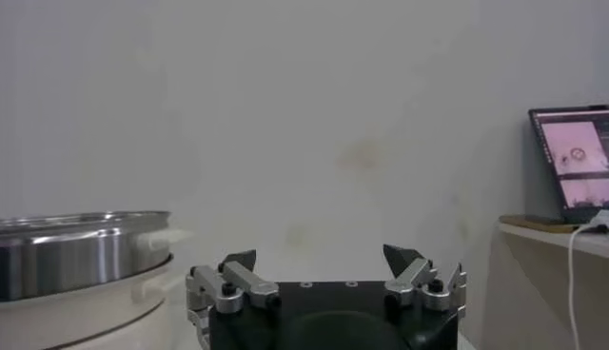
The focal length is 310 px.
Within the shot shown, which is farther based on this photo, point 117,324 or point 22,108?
point 22,108

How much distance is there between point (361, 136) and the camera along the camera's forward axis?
70.8cm

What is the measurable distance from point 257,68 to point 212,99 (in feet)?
0.419

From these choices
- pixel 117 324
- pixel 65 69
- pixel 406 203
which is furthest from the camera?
pixel 65 69

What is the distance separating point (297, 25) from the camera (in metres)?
0.726

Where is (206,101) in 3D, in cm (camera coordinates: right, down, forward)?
(-23.7, -18.9, 74.2)

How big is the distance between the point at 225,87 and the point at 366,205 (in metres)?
0.429

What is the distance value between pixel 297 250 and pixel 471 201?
0.401 meters

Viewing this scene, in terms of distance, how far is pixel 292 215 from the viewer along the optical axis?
2.343 feet

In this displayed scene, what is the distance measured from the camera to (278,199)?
0.718m

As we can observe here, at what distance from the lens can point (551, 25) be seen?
0.697m

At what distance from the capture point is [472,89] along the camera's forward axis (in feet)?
2.286

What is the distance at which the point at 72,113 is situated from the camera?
75.8cm

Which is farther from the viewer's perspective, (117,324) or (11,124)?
(11,124)

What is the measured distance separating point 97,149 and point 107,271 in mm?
508

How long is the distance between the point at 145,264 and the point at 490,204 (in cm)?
67.8

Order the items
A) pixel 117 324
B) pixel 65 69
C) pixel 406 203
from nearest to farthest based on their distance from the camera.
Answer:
1. pixel 117 324
2. pixel 406 203
3. pixel 65 69

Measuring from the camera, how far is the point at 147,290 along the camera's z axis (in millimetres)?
393

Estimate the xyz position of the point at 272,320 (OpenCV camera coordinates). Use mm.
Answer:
(-15, 60, 135)

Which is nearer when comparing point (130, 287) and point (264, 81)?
point (130, 287)

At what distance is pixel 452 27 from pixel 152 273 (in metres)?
0.768

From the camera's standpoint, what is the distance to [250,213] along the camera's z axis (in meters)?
0.723

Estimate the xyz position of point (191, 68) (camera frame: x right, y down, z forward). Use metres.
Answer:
(-0.276, -0.271, 0.747)
